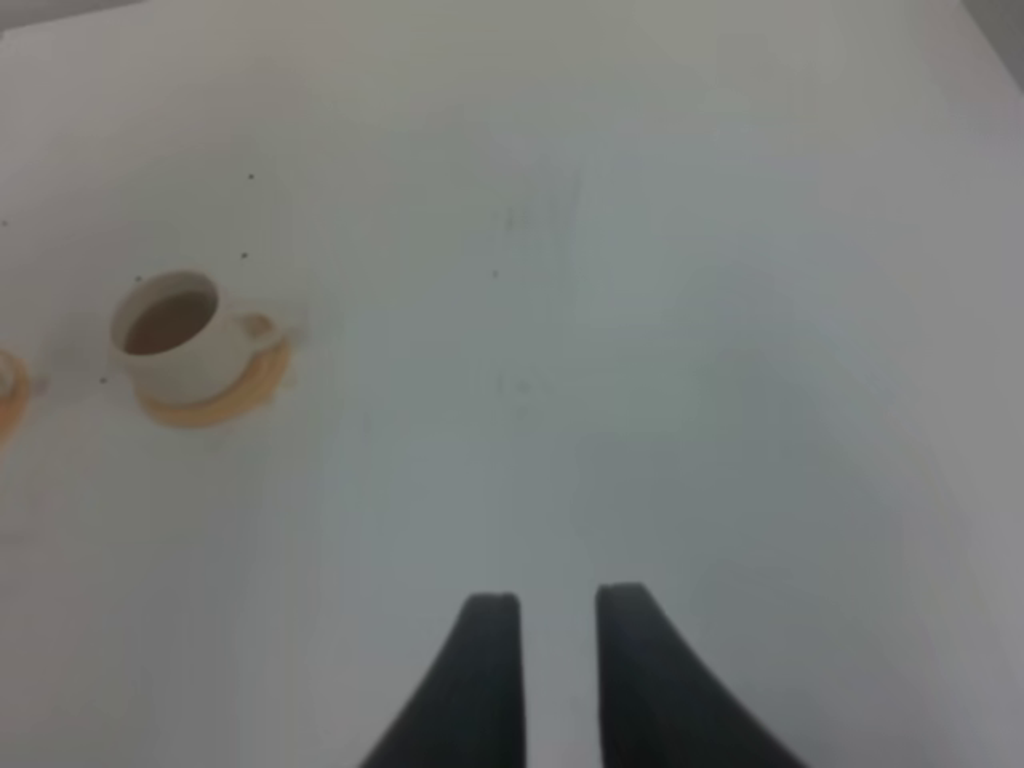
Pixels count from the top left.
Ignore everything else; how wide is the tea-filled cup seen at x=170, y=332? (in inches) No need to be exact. 2 in
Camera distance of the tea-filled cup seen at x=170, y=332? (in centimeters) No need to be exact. 47 cm
